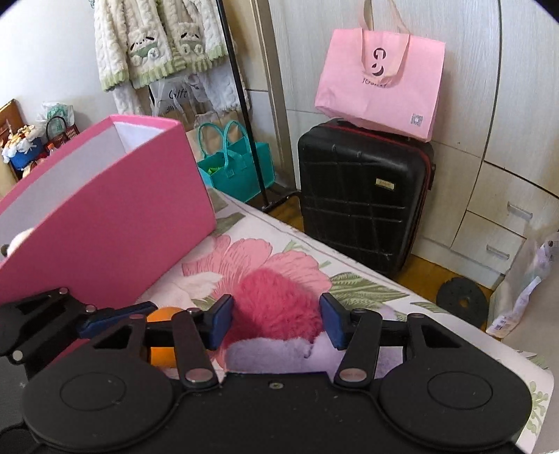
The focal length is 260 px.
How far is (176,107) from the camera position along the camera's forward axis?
52.29 inches

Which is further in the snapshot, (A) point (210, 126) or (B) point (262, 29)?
(A) point (210, 126)

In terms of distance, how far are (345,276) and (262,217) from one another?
103mm

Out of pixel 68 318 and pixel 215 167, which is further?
pixel 215 167

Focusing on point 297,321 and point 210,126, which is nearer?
point 297,321

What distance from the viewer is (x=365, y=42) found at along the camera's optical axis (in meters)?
0.483

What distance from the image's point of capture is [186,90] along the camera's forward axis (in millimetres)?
1310

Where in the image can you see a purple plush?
[279,354]

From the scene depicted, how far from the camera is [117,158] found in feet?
1.010

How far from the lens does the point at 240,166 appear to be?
97.8 centimetres

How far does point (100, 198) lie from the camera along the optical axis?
145 millimetres

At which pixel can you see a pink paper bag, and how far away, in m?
(381, 80), 0.496 m

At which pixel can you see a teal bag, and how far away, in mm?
(233, 164), 954 mm

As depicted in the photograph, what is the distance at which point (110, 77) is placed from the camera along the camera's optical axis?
66.3 centimetres

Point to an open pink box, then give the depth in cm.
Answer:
(104, 227), 15.6 cm

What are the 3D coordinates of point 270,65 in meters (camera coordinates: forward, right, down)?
(0.931, -0.021, -0.760)

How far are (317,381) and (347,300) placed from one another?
0.129m

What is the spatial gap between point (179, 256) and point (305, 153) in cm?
55.5

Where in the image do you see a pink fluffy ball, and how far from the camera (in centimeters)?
[279, 300], 13.1 centimeters

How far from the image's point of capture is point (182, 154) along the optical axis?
18.5cm

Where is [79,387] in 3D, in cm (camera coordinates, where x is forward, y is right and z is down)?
(4.1, -4.6, 3.4)

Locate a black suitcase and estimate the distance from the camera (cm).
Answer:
(363,195), 63.7 cm

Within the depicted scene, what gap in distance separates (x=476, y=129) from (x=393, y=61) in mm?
290
